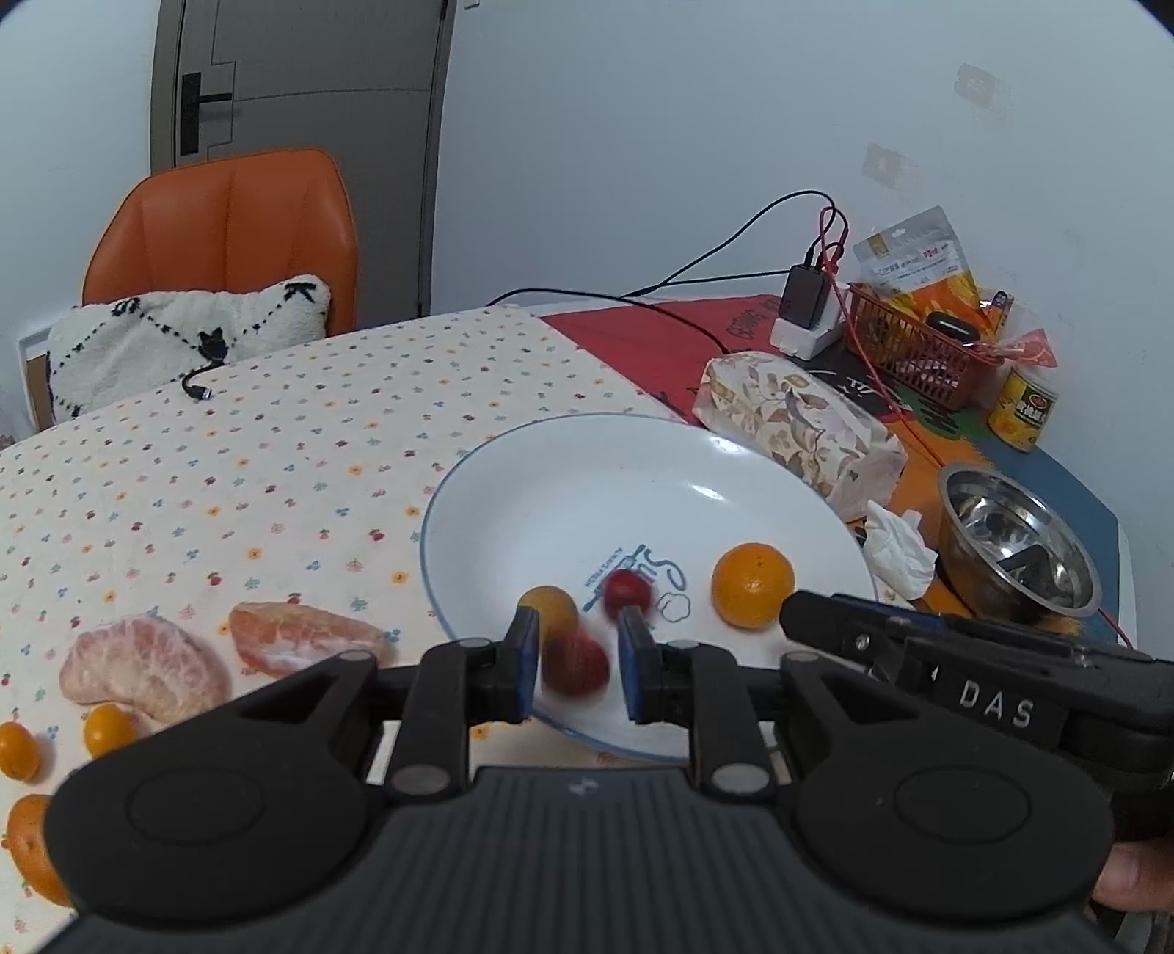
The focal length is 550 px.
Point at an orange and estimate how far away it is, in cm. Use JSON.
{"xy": [752, 577], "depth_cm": 22.8}
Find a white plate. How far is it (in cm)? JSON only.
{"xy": [560, 501], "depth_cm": 28.4}
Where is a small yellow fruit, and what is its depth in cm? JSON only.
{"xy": [556, 607], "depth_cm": 21.1}
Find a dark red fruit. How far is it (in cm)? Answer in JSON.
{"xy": [577, 667], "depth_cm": 15.3}
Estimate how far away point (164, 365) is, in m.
0.564
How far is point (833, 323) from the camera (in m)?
0.571
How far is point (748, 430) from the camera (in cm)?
35.4
